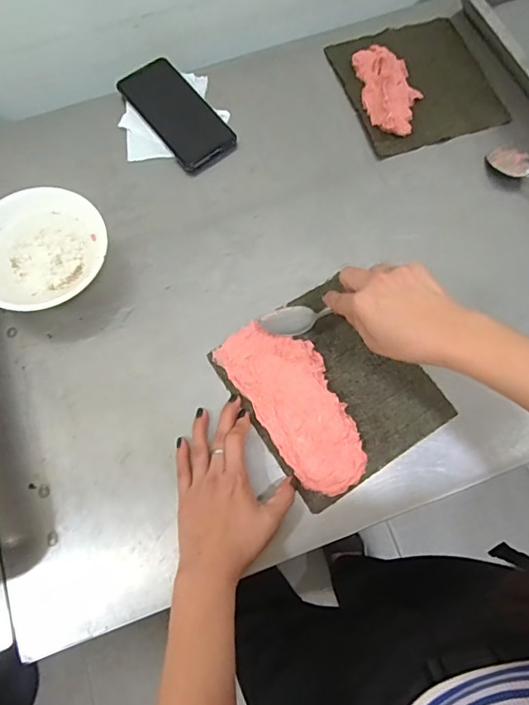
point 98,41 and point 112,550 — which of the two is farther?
point 98,41

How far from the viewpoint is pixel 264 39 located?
2.170ft

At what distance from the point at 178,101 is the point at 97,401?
0.390m

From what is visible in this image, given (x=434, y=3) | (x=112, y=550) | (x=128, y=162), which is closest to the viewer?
(x=112, y=550)

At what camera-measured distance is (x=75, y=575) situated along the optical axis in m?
0.433

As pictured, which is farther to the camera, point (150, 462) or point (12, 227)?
point (12, 227)

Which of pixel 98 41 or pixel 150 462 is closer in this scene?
pixel 150 462

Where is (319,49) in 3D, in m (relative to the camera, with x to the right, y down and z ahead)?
(0.074, -0.408, 0.638)

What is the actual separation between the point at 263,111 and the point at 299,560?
99.6 cm

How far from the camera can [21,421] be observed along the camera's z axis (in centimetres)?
48.7

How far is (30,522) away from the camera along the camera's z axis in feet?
1.499

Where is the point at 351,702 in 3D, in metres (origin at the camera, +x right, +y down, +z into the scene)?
(0.071, 0.283, 0.385)

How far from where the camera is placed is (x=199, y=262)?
1.777ft

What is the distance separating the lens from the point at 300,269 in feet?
1.763

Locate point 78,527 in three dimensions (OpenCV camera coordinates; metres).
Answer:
(-0.176, 0.165, 0.448)

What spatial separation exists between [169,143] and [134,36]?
6.23 inches

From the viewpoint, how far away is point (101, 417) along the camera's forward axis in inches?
19.08

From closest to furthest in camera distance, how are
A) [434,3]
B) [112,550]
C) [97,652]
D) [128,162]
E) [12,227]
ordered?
1. [112,550]
2. [12,227]
3. [128,162]
4. [434,3]
5. [97,652]

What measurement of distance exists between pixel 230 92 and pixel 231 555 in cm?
55.0

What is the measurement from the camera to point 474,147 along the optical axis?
579 millimetres

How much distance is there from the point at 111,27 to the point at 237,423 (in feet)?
1.726

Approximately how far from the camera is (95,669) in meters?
1.073

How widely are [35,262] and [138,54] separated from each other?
0.319m
